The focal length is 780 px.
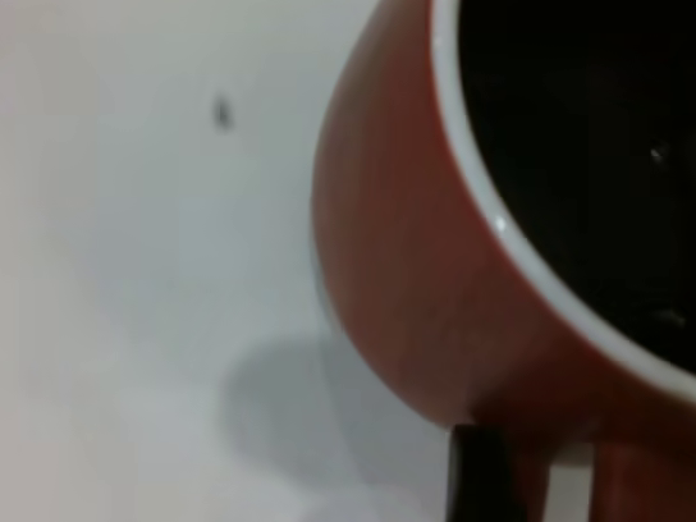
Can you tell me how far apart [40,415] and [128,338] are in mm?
24

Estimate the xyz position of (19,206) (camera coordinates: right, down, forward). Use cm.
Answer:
(-7.4, -1.2, 17.5)

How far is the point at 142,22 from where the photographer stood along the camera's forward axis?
18.2 cm

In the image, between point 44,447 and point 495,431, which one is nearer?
point 495,431

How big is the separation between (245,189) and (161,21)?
44 mm

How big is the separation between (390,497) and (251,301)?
0.180 feet

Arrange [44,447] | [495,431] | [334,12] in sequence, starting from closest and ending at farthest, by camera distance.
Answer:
[495,431] → [44,447] → [334,12]

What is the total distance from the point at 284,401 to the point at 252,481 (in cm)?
1.9

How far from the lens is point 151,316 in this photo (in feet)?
0.577

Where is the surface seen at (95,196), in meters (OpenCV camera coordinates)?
(-0.058, -0.015, 0.178)

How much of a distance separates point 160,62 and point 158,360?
0.226 feet

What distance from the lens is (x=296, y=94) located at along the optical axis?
0.608 feet

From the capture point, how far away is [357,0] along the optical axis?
19.1 centimetres

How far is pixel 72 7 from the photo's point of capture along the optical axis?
0.181 m

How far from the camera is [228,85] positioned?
0.183 metres

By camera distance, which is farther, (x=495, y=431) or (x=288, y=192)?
(x=288, y=192)

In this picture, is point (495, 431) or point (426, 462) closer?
point (495, 431)

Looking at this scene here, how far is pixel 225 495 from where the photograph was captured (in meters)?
0.170

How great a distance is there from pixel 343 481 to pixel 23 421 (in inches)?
2.78

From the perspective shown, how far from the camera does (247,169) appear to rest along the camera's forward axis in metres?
0.181

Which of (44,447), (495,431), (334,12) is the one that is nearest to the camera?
(495,431)

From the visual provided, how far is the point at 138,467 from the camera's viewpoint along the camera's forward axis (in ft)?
0.561

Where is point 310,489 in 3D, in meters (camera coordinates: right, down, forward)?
(-0.009, 0.052, 0.175)
